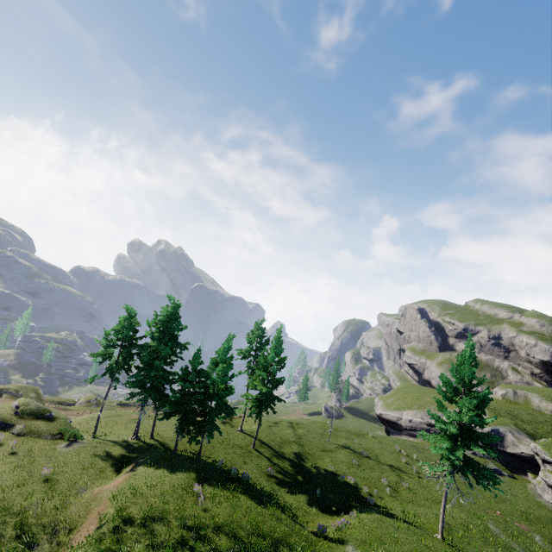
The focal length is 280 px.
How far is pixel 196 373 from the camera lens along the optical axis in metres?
25.6

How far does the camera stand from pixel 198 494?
1767 cm

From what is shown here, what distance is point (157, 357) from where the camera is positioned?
1071 inches

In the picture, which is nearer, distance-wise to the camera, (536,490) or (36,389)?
(536,490)

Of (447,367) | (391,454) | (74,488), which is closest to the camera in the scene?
(74,488)

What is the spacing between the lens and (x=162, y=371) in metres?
26.4

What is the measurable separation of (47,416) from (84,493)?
1235cm

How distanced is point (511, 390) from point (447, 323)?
22938 mm

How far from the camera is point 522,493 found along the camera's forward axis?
33.2 m

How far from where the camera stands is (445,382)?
2308 cm

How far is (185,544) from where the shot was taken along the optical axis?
1377cm

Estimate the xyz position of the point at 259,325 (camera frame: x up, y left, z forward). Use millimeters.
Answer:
(-6334, 2148, 35250)

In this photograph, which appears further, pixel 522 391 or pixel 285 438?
pixel 522 391

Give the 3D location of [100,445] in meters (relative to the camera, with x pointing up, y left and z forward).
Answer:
(-14.48, 14.99, 23.58)

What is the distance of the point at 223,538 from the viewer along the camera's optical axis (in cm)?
1461

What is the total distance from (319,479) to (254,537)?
49.4 ft

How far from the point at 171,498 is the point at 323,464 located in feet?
64.4

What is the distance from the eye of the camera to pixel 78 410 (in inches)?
2040

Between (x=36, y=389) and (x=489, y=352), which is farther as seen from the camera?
(x=489, y=352)

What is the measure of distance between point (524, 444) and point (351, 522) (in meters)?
36.1

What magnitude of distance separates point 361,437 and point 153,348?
32801mm

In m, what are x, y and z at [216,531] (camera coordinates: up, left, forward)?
(-13.85, 3.20, 14.95)

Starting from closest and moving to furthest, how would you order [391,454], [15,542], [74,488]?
[15,542] < [74,488] < [391,454]
